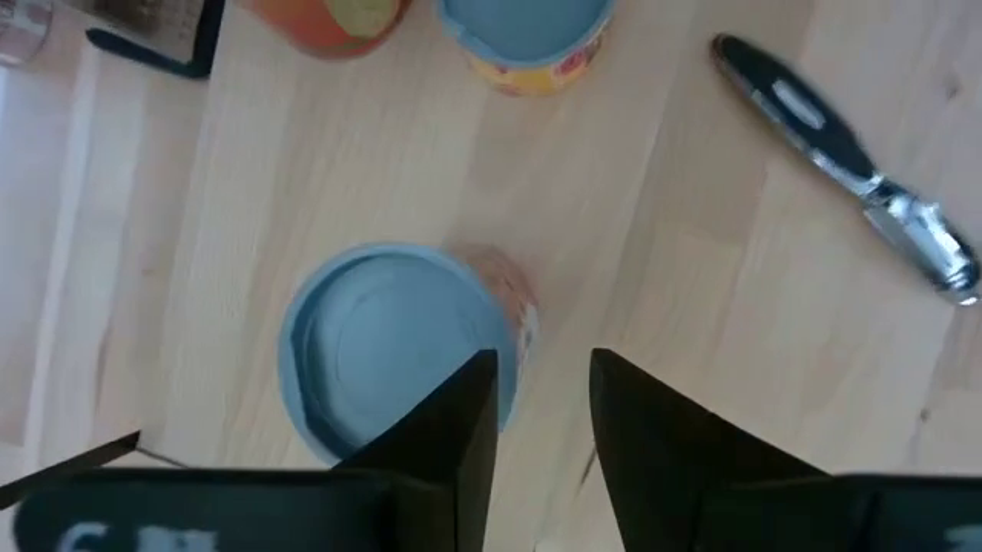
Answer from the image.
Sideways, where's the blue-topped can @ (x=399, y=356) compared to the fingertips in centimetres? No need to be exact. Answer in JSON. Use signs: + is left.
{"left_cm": 4}
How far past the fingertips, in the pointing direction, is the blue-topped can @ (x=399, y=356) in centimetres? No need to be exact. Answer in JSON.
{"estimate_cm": 2}
